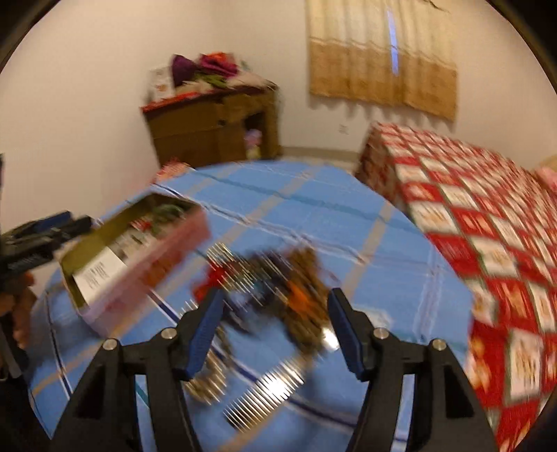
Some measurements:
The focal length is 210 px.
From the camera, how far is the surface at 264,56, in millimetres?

I'd say 1535 millimetres.

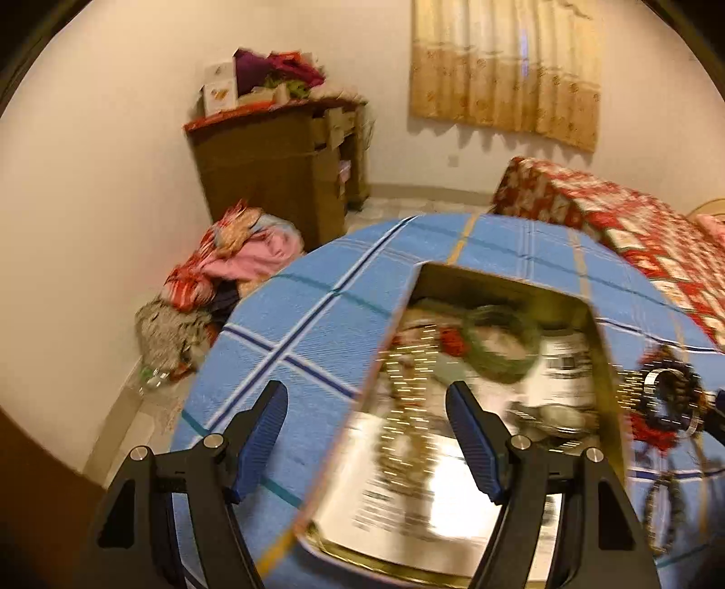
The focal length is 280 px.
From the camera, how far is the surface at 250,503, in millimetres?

I'd say 111 millimetres.

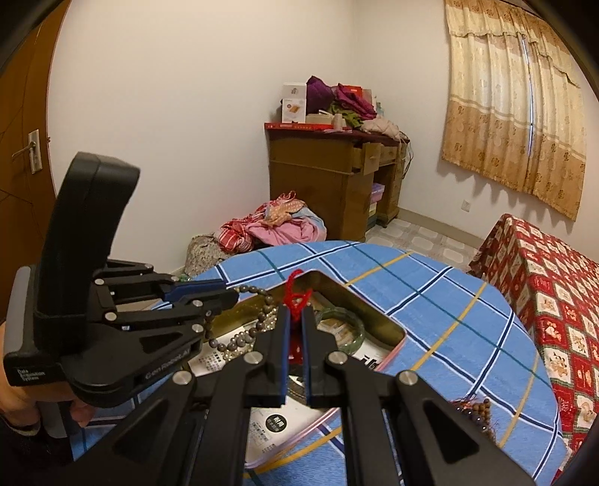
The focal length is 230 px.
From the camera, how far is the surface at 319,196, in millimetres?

I'd say 1249 millimetres.

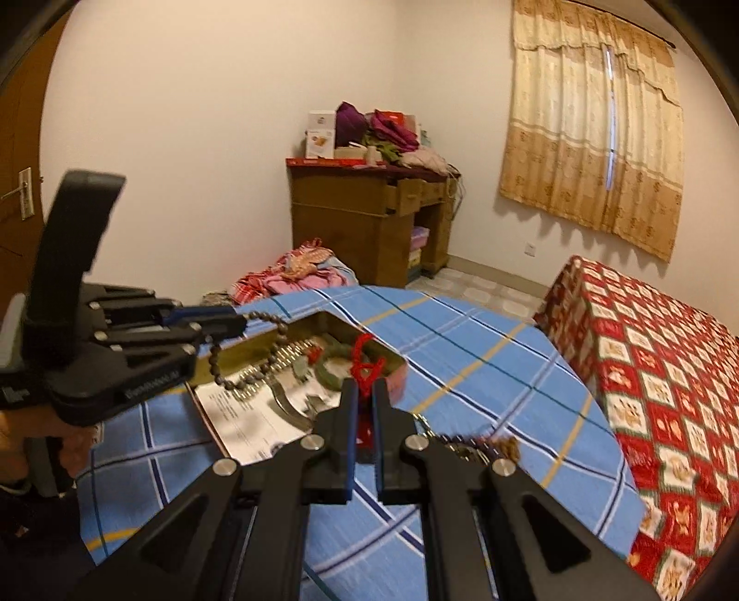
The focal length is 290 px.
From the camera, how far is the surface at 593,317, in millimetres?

I'd say 526 millimetres.

